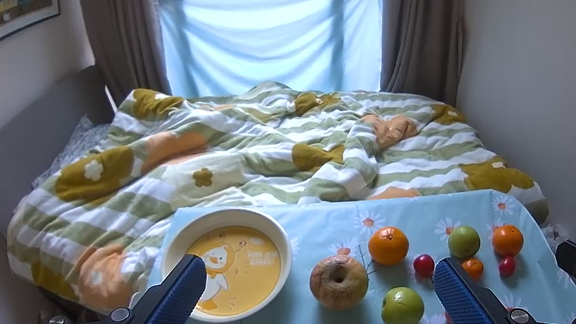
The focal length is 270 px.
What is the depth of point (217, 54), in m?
1.377
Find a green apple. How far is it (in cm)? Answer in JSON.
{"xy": [402, 304], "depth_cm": 27.7}
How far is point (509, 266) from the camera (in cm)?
32.7
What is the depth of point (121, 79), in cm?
115.8
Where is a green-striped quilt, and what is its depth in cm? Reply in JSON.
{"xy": [290, 162], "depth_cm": 84.2}
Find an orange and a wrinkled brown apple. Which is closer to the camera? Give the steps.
Orange: at (387, 247), depth: about 35.3 cm
Wrinkled brown apple: at (339, 280), depth: about 30.6 cm
Depths: 30.6 < 35.3
Answer: wrinkled brown apple
